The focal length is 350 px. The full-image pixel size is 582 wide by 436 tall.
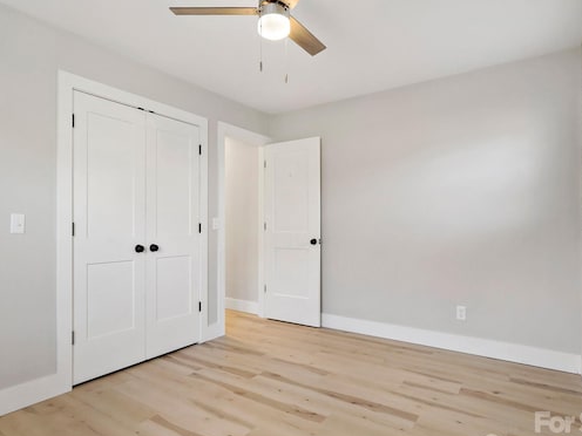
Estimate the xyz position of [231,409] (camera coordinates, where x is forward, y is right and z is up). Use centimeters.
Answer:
(216, -37, -121)

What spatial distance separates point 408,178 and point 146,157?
248 centimetres

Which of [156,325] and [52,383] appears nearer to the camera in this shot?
[52,383]

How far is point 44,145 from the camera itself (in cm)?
233

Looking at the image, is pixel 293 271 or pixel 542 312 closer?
pixel 542 312

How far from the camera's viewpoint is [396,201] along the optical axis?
3.61 meters

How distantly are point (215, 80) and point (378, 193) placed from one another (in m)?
1.98

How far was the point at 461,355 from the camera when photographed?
3.12 metres

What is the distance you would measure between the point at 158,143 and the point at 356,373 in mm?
2549

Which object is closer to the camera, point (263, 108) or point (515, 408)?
point (515, 408)

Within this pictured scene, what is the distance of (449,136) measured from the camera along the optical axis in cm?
334

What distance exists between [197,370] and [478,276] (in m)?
2.56

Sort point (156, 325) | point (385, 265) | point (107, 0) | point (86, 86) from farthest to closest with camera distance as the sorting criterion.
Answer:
point (385, 265)
point (156, 325)
point (86, 86)
point (107, 0)

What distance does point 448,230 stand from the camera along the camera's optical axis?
3.32 m

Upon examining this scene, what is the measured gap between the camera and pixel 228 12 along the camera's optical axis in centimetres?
188

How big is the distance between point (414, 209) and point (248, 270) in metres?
2.29

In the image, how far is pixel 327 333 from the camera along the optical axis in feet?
12.3

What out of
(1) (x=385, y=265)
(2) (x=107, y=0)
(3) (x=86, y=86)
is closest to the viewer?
(2) (x=107, y=0)

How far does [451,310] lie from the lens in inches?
129

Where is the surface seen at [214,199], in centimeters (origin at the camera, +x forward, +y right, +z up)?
(364, -80, 19)

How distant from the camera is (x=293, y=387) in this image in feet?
8.13

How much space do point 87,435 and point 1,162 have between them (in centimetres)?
171

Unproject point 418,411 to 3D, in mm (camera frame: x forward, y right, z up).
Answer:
(2153, 789, -1207)
